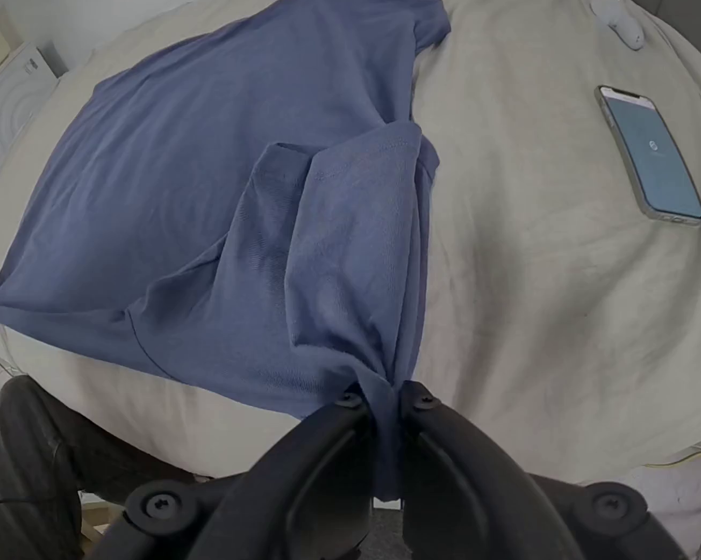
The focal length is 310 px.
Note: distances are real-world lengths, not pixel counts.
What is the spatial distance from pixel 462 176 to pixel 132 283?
26.4 centimetres

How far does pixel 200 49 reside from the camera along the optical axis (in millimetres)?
319

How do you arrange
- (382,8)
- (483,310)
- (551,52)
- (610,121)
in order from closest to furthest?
(483,310), (610,121), (551,52), (382,8)

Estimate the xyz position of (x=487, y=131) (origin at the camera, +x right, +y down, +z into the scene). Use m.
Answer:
(0.095, -0.104, 0.182)

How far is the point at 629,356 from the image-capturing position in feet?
0.372

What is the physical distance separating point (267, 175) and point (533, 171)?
0.581 ft

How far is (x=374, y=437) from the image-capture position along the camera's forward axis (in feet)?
0.301

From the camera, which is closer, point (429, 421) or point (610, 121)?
point (429, 421)

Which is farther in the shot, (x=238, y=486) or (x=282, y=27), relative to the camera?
(x=282, y=27)

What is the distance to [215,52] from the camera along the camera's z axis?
0.304 metres

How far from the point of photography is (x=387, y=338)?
12.2 cm

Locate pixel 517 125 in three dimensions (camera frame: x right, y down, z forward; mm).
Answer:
(120, -112, 179)

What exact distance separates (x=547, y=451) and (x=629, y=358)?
6.7 centimetres

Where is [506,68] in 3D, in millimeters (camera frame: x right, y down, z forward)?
(135, -189, 204)

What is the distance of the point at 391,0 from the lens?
0.266m

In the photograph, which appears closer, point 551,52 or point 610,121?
point 610,121

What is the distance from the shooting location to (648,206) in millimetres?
135

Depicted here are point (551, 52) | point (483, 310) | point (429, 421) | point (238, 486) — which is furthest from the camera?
point (551, 52)

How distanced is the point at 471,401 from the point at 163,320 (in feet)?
0.656

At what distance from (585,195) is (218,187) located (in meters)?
0.264

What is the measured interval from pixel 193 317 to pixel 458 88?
0.859 ft

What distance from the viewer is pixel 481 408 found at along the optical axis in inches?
5.06

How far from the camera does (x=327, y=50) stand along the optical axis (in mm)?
246
